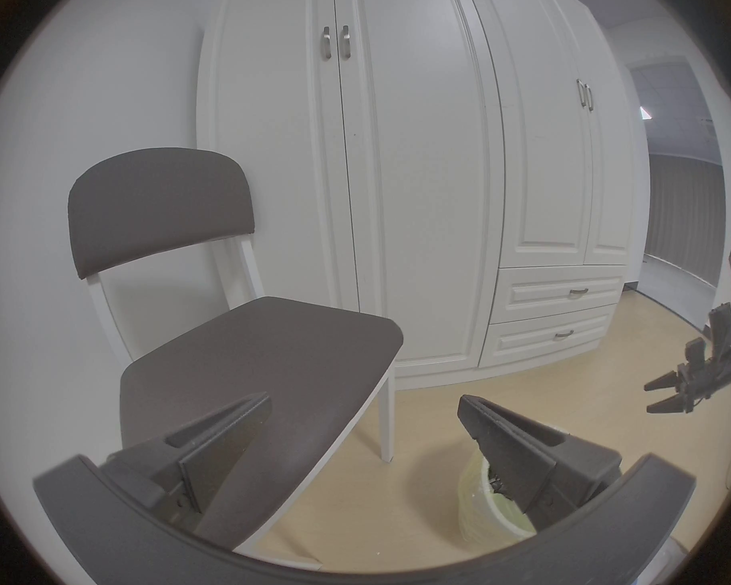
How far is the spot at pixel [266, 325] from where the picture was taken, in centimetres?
Looks like 34.1 centimetres.
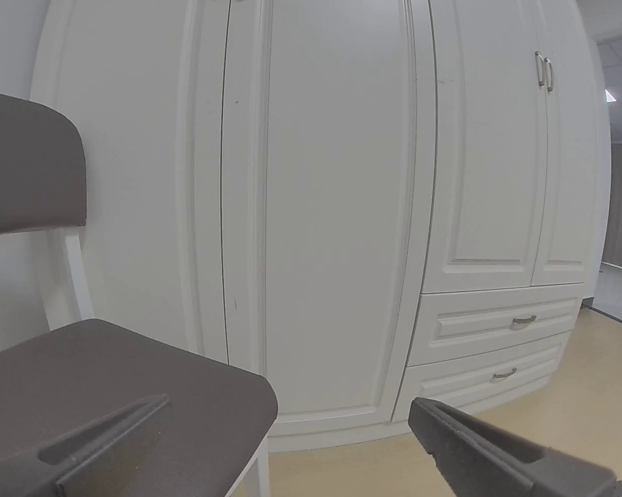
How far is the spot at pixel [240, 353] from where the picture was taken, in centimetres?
Looks like 47.7 centimetres.
